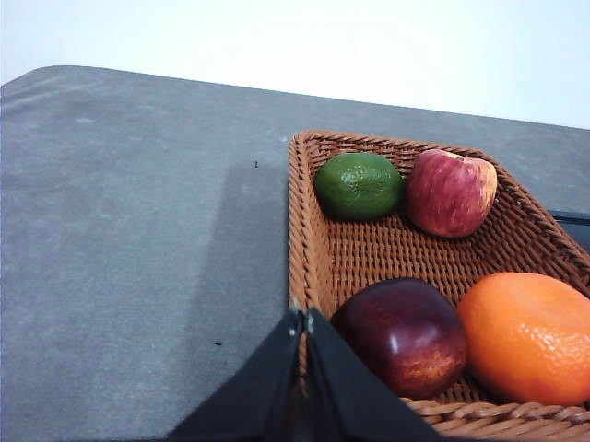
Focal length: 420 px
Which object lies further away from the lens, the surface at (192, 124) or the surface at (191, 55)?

the surface at (191, 55)

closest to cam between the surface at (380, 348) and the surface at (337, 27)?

the surface at (380, 348)

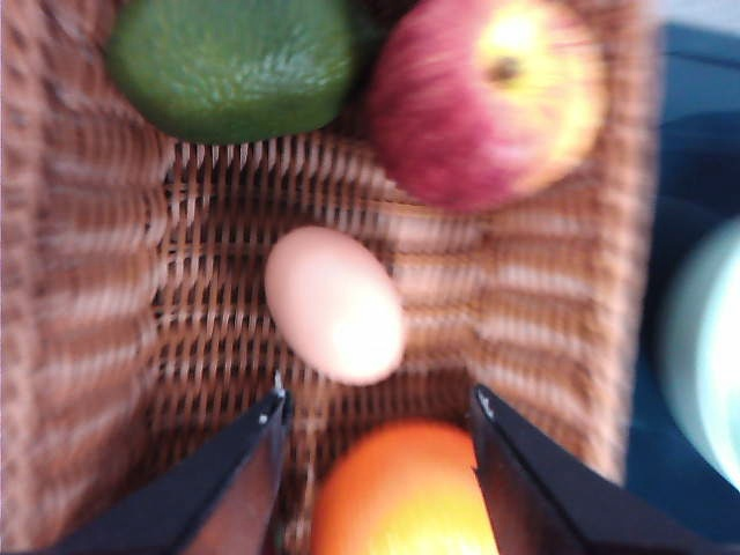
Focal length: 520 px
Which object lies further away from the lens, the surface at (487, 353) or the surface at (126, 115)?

the surface at (487, 353)

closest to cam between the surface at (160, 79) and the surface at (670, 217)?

the surface at (160, 79)

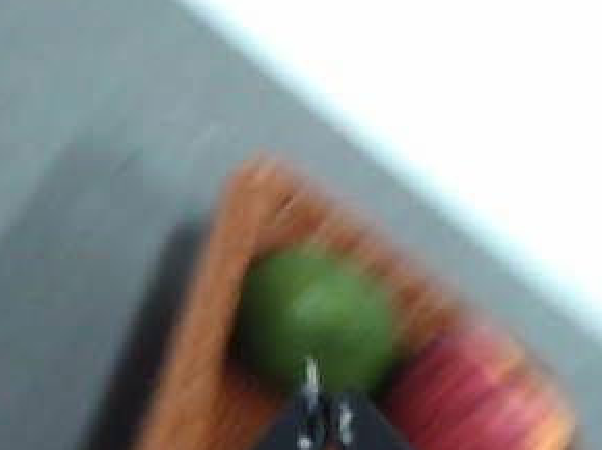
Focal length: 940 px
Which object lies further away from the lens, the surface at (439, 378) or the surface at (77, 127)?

the surface at (77, 127)

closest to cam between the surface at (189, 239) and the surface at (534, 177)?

the surface at (189, 239)

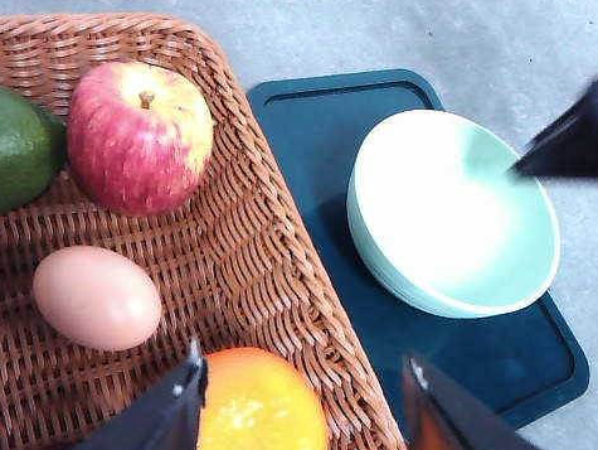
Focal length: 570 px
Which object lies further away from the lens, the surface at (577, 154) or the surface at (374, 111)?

the surface at (374, 111)

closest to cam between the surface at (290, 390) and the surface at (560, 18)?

the surface at (290, 390)

